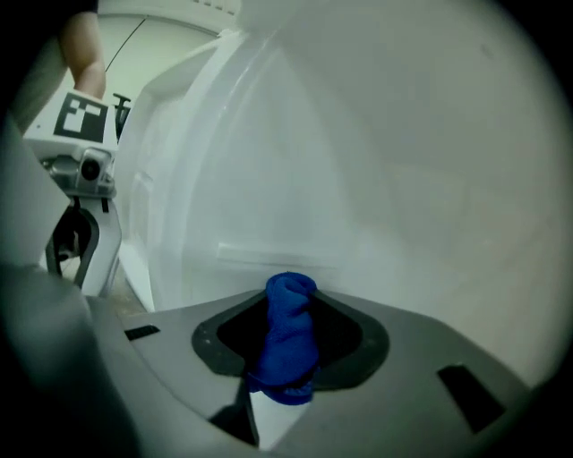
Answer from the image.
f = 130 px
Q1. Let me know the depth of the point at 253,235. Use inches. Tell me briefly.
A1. Maybe 3.8 inches.

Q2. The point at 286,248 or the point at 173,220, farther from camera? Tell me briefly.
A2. It's the point at 286,248.

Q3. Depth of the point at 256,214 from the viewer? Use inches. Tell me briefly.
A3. The point at 256,214 sits about 3.6 inches away.

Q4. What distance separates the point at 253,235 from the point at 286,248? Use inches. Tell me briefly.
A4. Looks like 1.3 inches.

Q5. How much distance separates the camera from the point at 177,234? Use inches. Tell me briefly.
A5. Close to 3.1 inches.

